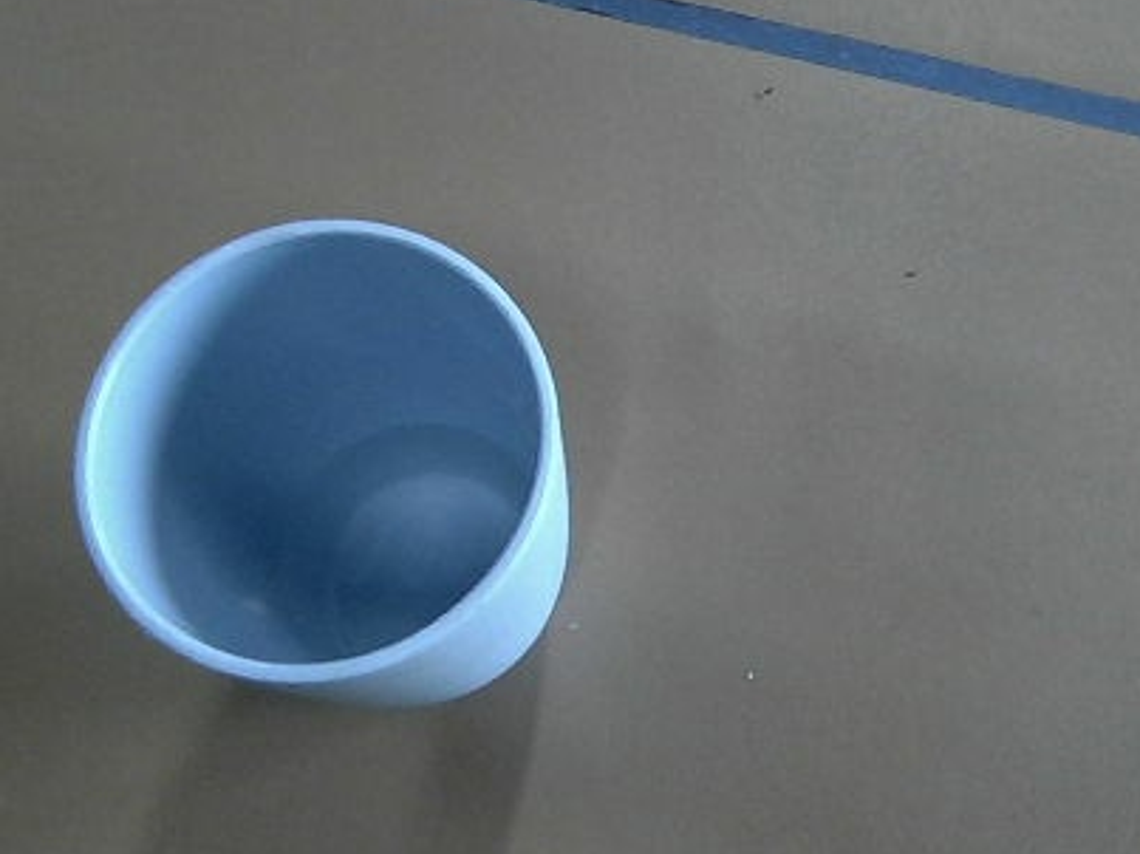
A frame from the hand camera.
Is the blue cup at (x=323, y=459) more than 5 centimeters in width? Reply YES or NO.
YES
